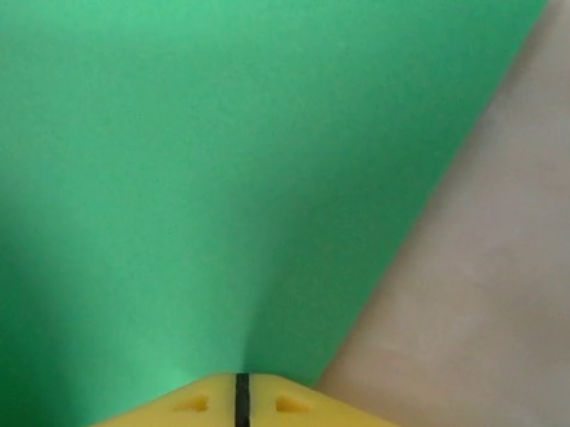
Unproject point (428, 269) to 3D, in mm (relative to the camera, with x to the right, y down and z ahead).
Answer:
(21, 8, 85)

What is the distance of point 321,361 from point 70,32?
0.068 metres

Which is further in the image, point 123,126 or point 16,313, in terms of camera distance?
point 16,313

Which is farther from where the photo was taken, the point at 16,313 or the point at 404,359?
the point at 16,313

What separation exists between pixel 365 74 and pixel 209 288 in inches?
1.65

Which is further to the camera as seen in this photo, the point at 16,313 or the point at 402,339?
the point at 16,313

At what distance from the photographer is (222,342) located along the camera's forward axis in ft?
0.309

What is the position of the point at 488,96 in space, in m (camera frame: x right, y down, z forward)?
(0.026, -0.015, 0.075)

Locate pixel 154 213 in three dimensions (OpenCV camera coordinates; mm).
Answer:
(-22, 0, 93)

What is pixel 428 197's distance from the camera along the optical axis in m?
0.081

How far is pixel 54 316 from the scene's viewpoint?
11.0 centimetres

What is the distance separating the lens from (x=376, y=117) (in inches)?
3.01

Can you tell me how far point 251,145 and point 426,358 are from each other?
0.041m

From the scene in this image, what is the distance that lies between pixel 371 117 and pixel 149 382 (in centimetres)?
6.3

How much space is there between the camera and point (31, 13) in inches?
3.71

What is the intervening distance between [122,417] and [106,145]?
44 millimetres

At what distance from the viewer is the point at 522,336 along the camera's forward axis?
0.268 ft

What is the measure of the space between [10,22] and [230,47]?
0.151 ft

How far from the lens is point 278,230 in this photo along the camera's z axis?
0.085 m

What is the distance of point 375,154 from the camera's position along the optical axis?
78 mm

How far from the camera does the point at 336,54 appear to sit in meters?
0.076
